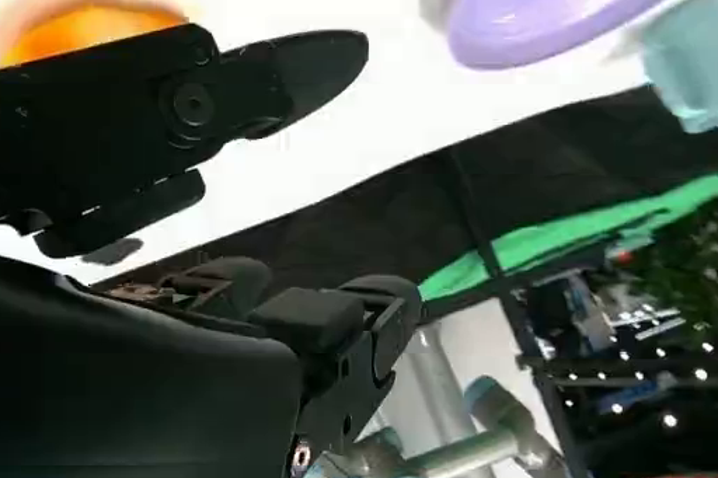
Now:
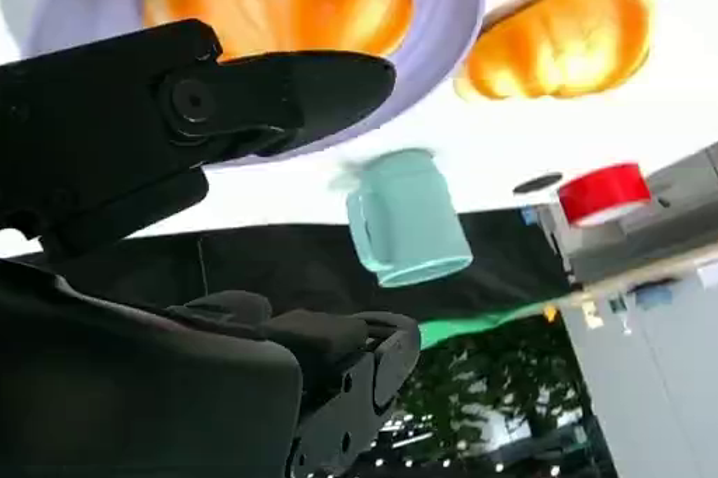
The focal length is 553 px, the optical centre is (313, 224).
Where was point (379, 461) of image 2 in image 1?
[624, 355]
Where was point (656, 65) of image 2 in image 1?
out of view
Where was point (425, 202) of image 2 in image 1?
out of view
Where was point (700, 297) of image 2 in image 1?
out of view
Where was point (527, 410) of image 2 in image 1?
out of view
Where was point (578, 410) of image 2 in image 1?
out of view
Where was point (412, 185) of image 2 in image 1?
[709, 29]
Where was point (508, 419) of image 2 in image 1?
out of view
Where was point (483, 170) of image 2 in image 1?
out of view
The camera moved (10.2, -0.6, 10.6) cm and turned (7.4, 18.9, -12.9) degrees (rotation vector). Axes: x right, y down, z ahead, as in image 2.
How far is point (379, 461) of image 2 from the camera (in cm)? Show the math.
Same point in image 1: (624, 355)
Lens distortion: small
Without the rotation = (624, 355) rotated by (-7.4, -18.9, 12.9) degrees = (384, 457)
Parallax in x = 384 - 379 = 5 px, too small to triangulate
Depth by eye ≈ 478.4 cm
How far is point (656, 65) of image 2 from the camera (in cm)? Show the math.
Same point in image 1: out of view, so can't triangulate
Depth by eye ≈ 40.2 cm
